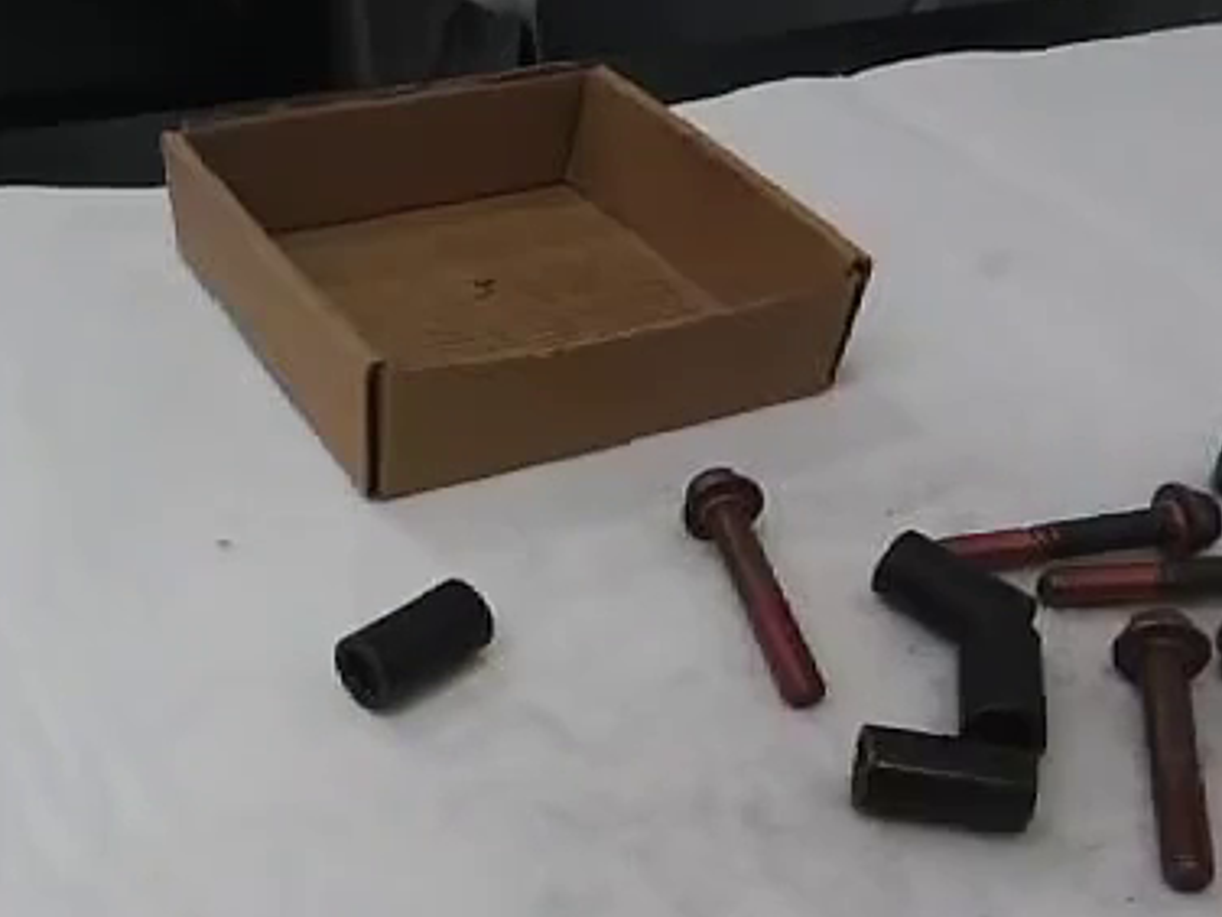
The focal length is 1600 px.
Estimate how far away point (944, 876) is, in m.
0.323
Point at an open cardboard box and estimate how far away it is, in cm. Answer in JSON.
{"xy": [505, 258], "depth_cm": 52.0}
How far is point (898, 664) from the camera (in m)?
0.373
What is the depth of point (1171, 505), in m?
0.402
